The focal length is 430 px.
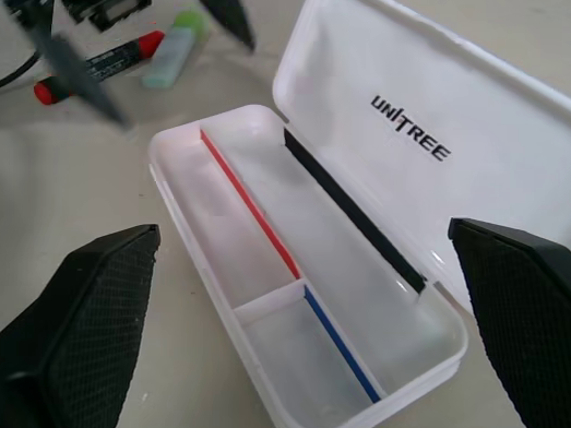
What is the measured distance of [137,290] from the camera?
86mm

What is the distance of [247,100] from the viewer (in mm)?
325

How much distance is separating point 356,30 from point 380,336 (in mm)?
160

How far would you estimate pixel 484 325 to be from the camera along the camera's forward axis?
8.8 centimetres

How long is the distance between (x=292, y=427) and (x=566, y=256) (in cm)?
11.8

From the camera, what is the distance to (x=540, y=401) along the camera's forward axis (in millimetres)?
70

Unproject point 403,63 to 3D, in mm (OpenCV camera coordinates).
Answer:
(58, -74, 212)

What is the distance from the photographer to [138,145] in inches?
11.46

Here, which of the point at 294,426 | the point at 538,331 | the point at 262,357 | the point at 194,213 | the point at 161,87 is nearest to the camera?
the point at 538,331

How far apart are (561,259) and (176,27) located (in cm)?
39.5

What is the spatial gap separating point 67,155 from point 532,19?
44.5 cm

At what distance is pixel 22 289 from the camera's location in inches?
8.66

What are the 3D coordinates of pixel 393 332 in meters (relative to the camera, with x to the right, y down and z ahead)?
(0.049, 0.053, 0.198)

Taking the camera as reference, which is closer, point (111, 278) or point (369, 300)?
point (111, 278)

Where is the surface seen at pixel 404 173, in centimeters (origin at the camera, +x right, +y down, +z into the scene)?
(5.9, -2.1, 21.7)

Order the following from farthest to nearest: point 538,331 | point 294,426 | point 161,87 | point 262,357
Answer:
point 161,87 > point 262,357 > point 294,426 > point 538,331

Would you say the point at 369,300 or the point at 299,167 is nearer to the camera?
the point at 369,300

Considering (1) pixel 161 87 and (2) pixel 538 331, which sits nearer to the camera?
(2) pixel 538 331

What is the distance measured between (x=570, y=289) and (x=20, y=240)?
0.856 feet

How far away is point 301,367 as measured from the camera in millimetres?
188

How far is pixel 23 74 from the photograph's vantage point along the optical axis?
350 millimetres

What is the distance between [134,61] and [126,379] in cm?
33.6

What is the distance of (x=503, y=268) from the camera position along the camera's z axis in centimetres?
8.1
